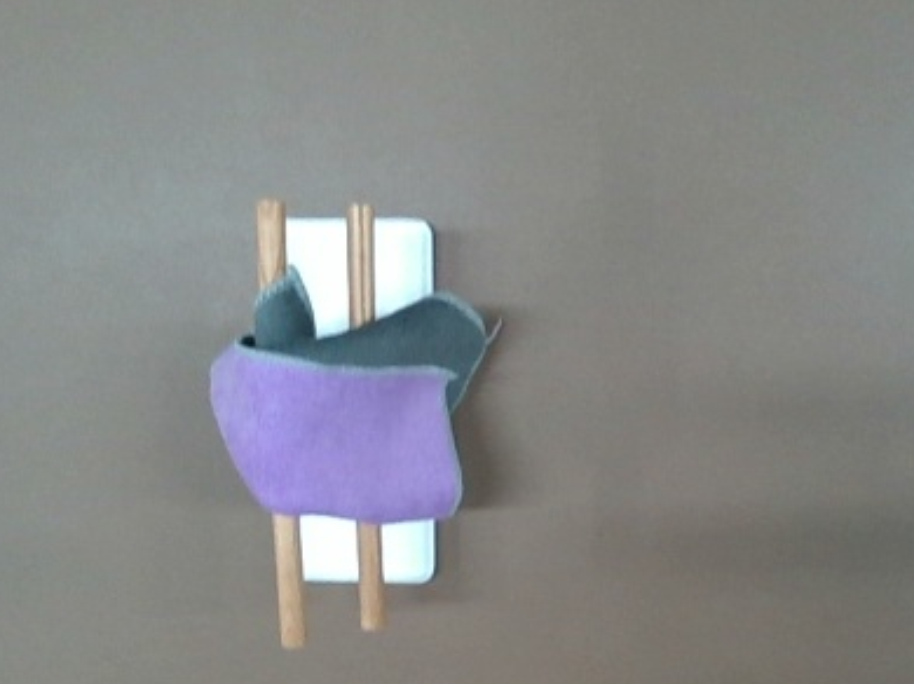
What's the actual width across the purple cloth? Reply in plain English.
That'd be about 7.8 cm.
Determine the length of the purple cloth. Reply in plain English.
It comes to about 12.9 cm.
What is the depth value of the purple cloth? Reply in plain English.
48.8 cm.
